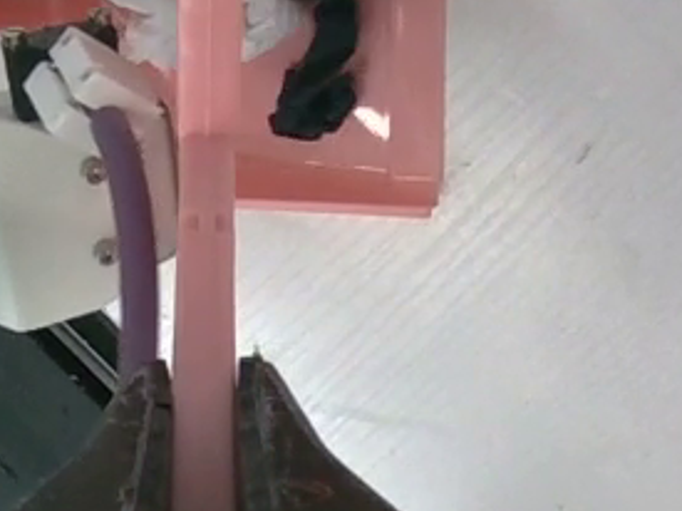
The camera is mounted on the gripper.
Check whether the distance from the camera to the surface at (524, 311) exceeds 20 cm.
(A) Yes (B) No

A

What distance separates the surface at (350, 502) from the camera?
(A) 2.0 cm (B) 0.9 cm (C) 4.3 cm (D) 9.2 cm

D

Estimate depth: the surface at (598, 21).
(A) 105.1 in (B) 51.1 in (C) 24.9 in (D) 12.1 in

D

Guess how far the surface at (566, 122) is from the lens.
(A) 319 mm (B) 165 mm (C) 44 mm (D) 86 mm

A

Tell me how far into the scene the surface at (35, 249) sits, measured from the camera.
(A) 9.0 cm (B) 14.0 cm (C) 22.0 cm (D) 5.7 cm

C

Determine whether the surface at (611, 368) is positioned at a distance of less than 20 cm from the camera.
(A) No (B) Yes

A

